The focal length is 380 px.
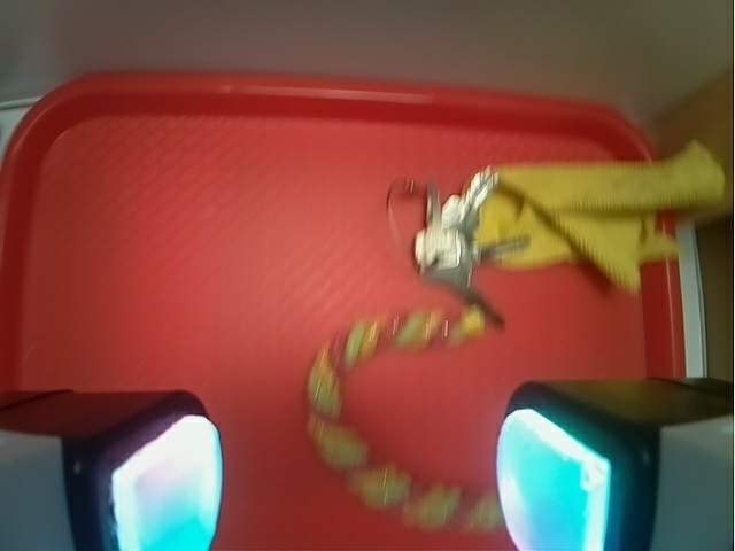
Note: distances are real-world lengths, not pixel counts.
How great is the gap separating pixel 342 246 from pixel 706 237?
25.4cm

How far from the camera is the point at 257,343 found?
0.210 meters

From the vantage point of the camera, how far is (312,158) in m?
0.227

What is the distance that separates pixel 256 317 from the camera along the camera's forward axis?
0.211m

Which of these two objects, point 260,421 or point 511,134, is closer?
point 260,421

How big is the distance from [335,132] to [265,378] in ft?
0.496

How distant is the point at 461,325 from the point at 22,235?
25.7 cm

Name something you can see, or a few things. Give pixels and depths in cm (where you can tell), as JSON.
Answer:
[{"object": "rope", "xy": [341, 445]}, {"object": "keys", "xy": [449, 235], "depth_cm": 21.6}, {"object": "cloth", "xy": [597, 211], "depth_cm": 21.3}]

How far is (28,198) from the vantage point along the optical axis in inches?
8.28

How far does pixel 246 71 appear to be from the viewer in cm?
21.8

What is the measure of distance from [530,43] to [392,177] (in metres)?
0.101

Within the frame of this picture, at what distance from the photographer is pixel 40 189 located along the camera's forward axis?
0.213 m

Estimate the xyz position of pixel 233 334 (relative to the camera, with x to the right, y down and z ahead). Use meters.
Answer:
(-0.064, 0.030, 0.209)

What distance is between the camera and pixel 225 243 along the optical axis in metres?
0.216

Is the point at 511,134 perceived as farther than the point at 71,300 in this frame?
Yes

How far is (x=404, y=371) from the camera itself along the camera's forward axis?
212 mm

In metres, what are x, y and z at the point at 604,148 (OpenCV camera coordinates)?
(0.170, -0.088, 0.240)
